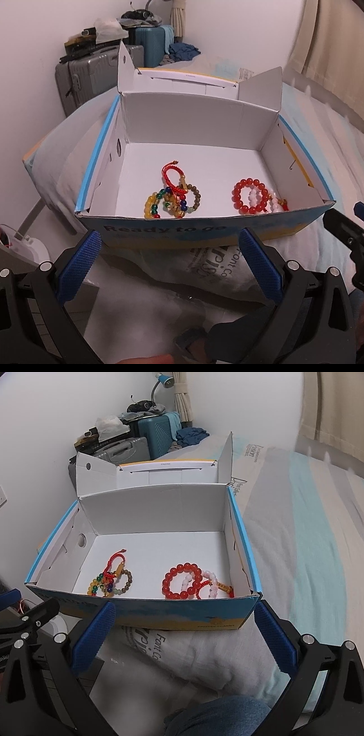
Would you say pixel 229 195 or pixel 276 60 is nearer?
pixel 229 195

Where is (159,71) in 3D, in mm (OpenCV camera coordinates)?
(-63, -342, 453)

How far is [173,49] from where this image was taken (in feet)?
3.104

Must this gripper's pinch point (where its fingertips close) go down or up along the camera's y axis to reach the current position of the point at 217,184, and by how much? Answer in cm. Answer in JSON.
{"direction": "up", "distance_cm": 3.1}

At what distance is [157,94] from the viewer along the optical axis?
278 millimetres

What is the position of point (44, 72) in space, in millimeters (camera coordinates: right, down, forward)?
(-621, -516, 480)

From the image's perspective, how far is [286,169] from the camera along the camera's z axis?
0.312 metres

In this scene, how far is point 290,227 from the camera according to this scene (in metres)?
0.224

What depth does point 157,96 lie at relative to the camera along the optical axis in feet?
0.924

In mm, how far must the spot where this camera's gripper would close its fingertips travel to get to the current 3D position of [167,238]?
67

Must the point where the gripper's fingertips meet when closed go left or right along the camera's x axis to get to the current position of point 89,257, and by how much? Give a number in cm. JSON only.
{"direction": "left", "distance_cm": 4.3}

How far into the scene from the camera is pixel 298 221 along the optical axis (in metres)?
0.204

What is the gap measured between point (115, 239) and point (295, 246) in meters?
0.314

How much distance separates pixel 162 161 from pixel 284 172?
258 millimetres

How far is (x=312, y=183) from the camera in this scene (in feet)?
0.773

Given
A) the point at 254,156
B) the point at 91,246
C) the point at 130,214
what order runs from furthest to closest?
the point at 254,156 → the point at 130,214 → the point at 91,246

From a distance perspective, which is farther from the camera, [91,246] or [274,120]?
[274,120]

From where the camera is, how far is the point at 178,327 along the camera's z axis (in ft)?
1.791

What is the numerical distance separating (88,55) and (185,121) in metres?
0.648

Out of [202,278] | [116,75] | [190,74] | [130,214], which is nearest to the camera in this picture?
[130,214]

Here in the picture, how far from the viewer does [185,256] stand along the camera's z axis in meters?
0.280

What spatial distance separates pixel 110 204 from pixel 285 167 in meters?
0.338

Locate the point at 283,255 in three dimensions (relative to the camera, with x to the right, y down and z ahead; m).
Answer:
(0.186, 0.131, 0.253)

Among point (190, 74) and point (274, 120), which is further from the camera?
point (190, 74)

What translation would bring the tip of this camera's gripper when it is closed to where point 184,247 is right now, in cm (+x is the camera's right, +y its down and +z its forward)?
(1.4, 5.6, 10.1)

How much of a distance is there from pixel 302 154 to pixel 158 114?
28.5 cm

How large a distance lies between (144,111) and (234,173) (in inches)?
8.62
